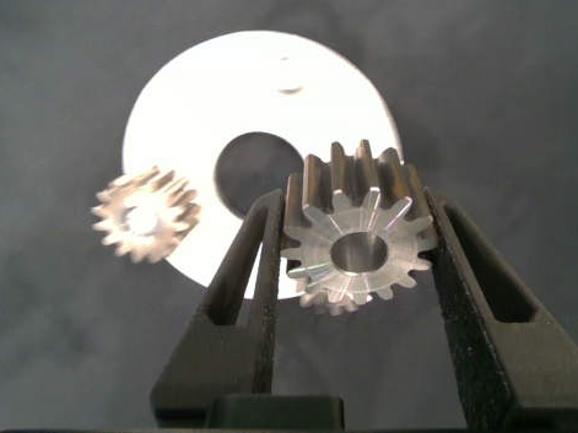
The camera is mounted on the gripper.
Question: For a two-finger grasp, how wide is the gear at pixel [146, 210]?
(A) 0.06 m (B) 0.04 m
Answer: B

Question: The white disc is how far from the camera?
(A) 0.18 m (B) 0.09 m (C) 0.05 m
Answer: A

Question: Along the viewing direction, how far away is the gear at pixel [146, 210]?
(A) 0.36 m (B) 0.18 m (C) 0.25 m (D) 0.50 m
Answer: B

